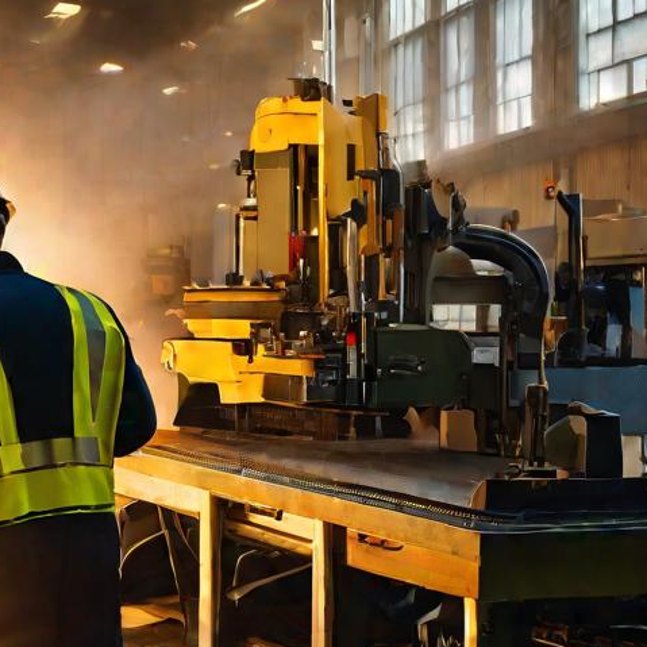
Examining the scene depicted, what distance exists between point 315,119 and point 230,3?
945cm

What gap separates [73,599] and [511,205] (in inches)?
424

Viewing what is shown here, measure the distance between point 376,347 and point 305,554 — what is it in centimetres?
80

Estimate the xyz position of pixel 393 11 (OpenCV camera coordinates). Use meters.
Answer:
(0.73, -3.27, 15.75)

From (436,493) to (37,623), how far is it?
1.60m

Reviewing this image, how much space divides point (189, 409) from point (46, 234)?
8.93 metres

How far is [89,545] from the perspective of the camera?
9.95 ft

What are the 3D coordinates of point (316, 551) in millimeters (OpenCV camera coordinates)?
(-23, 712, 4750)

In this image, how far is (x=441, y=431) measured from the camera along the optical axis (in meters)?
5.71

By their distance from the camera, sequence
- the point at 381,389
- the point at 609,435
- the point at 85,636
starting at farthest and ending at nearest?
the point at 381,389, the point at 609,435, the point at 85,636

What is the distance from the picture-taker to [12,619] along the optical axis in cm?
292

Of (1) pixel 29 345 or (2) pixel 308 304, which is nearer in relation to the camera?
(1) pixel 29 345

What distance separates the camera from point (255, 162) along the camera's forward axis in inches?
236

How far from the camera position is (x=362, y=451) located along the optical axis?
5511 millimetres

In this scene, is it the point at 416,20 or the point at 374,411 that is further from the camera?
the point at 416,20

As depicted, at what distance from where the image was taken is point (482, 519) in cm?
386

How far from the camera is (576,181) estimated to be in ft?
40.6

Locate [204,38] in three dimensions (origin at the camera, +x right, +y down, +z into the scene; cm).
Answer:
(-122, -292, 1532)

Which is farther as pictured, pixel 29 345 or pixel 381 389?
pixel 381 389

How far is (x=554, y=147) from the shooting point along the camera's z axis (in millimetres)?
12587

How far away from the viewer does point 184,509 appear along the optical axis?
5.62 m

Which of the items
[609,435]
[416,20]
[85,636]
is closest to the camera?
[85,636]

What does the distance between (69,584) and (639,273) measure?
17.2 feet
